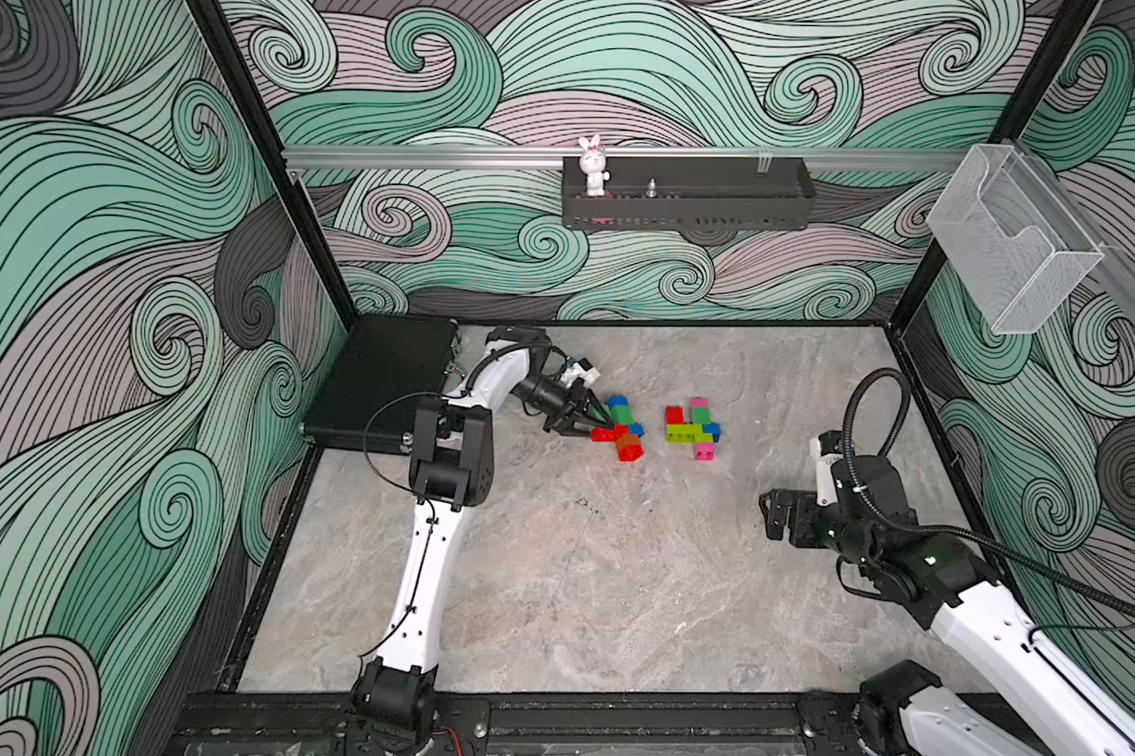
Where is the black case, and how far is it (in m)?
(389, 369), 1.092 m
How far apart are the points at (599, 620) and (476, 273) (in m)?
0.718
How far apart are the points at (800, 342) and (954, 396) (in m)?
0.299
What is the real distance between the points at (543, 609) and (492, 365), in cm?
37.3
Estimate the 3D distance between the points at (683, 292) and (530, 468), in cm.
50.2
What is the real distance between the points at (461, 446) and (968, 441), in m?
0.916
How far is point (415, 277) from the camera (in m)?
1.184
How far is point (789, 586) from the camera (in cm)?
87.7
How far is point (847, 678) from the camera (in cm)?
79.5
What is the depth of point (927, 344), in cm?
118.0
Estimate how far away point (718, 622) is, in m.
0.843
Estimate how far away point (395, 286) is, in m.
1.208
